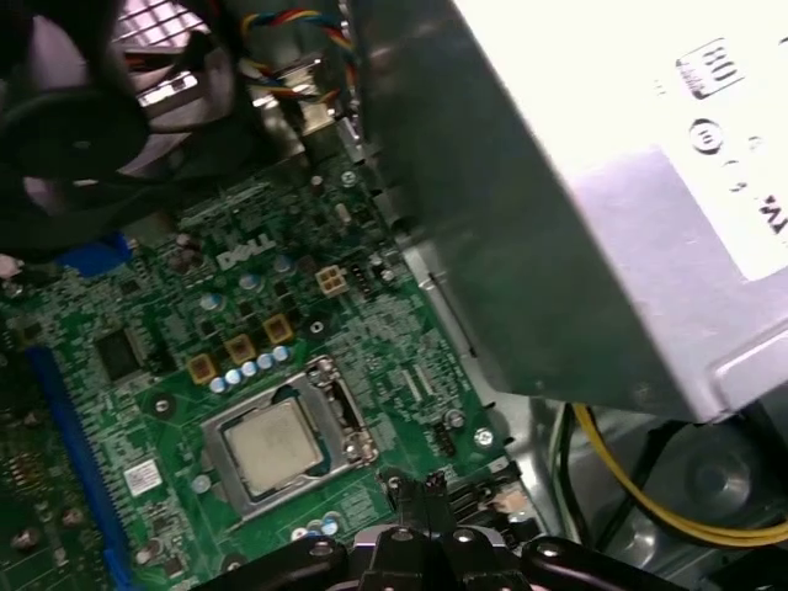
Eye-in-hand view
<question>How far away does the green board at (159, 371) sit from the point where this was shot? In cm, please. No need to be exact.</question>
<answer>21 centimeters</answer>
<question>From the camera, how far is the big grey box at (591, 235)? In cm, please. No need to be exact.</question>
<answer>8 centimeters</answer>
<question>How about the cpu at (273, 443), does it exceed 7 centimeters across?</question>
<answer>no</answer>
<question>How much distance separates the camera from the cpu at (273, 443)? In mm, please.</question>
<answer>206 millimeters</answer>
